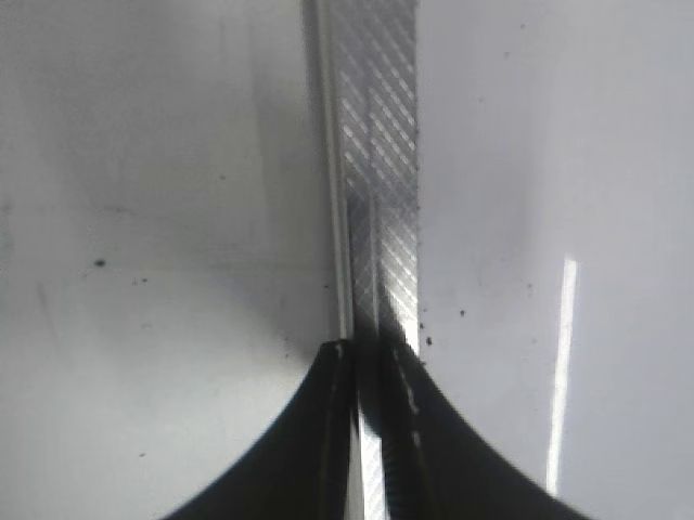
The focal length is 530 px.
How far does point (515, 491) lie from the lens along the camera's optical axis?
0.218 ft

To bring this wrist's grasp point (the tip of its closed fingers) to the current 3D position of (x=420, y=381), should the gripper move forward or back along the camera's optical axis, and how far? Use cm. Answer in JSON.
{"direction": "back", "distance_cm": 2.3}

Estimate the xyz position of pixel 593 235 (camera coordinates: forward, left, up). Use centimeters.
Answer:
(13.2, -6.1, 0.2)

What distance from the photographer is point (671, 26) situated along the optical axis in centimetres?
12.0

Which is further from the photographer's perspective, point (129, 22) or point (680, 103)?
point (680, 103)

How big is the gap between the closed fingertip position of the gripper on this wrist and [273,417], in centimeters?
2.4

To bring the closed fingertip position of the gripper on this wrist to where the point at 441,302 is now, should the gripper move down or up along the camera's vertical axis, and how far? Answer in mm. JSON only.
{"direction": "up", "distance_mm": 21}

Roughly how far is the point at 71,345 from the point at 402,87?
0.287 feet

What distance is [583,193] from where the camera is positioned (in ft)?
0.418

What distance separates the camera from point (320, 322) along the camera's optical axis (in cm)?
12.4

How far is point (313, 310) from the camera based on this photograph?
12.3 centimetres

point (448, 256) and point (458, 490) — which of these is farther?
point (448, 256)

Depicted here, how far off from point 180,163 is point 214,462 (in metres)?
0.073

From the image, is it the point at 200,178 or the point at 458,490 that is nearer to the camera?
the point at 458,490

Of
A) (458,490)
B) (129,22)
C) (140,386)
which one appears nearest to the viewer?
(458,490)

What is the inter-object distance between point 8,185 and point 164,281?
0.034 metres

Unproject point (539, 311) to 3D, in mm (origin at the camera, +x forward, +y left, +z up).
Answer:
(135, -48, -17)

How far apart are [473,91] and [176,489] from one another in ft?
0.378

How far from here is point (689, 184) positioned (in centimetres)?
13.4

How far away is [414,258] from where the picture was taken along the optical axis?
0.388ft

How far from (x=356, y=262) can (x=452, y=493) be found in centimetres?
5.7

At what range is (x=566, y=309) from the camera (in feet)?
0.447

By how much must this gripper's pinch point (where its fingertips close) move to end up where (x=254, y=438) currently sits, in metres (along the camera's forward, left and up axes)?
(0.010, 0.025, -0.012)

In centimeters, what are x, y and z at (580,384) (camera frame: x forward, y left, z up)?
(14.5, -6.3, -3.8)

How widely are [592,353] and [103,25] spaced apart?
0.449ft

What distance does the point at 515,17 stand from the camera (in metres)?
0.111

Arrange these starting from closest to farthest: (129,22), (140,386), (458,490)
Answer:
1. (458,490)
2. (129,22)
3. (140,386)
